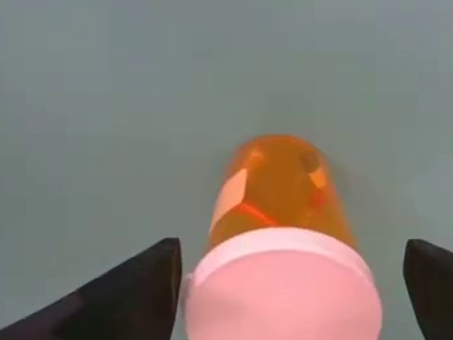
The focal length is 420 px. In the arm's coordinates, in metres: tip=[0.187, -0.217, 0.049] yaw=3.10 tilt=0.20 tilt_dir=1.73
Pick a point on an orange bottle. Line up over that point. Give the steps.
Orange bottle: at (283, 304)
Where the gripper would land: (295, 256)
Offset right in the picture ≈ -0.005 m
Offset up in the picture ≈ 0.007 m (measured parallel to the ground, though from here the point appears below the landing spot)
Picture right, in the arm's axes = (cos(yaw), sin(yaw)) = (cos(3.10), sin(3.10)) = (-0.999, 0.042)
Picture up, in the arm's axes = (-sin(yaw), cos(yaw)) = (-0.042, -0.999)
Move = offset right · picture right + offset up · picture up = -0.005 · (-0.999, 0.042) + 0.007 · (-0.042, -0.999) = (0.005, -0.007) m
Target = tip + move = (0.187, -0.217) + (0.005, -0.007) = (0.192, -0.224) m
Distance to move = √(0.005² + (-0.007)²) = 0.009 m
Lined up before moving (within 0.02 m)? 0.009 < 0.02, so yes
